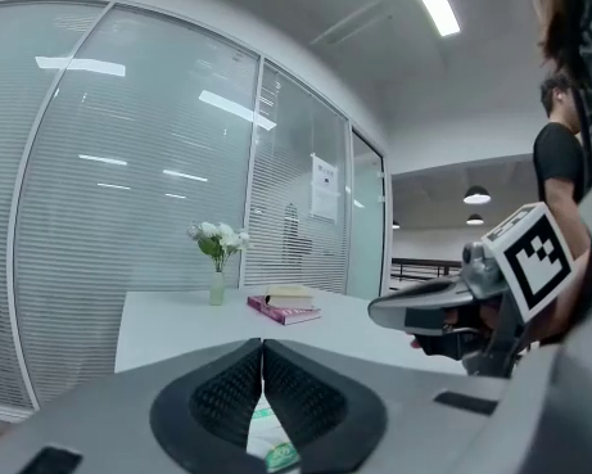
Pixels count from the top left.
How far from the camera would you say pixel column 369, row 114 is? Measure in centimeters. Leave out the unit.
241.8
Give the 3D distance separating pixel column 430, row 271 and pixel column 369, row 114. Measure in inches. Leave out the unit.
100.7
